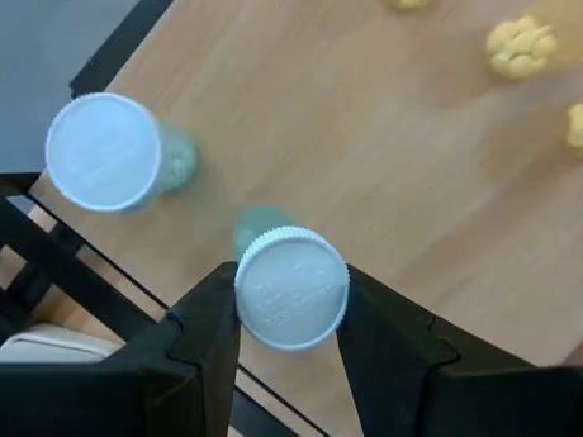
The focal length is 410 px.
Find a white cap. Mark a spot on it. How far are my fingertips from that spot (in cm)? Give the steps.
Where the fingertips would meet: at (294, 284), depth ≈ 11.0 cm
White cap: at (292, 283), depth ≈ 9.0 cm
Forward = object depth - fingertip depth = 9.0 - 11.0 = -2.0 cm
Right of the fingertips ≈ -0.2 cm
Down from the fingertips ≈ -0.4 cm
Distance = sqrt(forward^2 + right^2 + down^2) = sqrt((-2.0)^2 + (-0.2)^2 + (-0.4)^2) = 2.0 cm
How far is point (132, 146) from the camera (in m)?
0.088
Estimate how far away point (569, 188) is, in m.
0.145
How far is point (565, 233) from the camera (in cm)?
14.6
